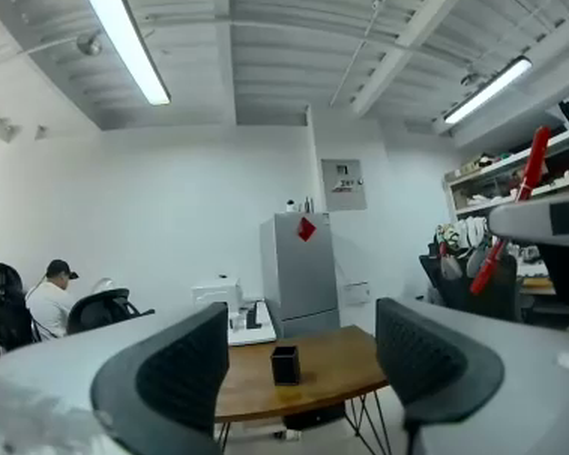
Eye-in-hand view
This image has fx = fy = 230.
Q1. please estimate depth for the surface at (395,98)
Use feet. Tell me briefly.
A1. Close to 7.3 feet.

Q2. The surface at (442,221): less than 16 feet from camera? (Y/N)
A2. Y

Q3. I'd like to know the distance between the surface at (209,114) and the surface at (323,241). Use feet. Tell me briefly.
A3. About 6.3 feet apart.

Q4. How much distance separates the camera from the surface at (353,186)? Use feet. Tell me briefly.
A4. Close to 7.5 feet.

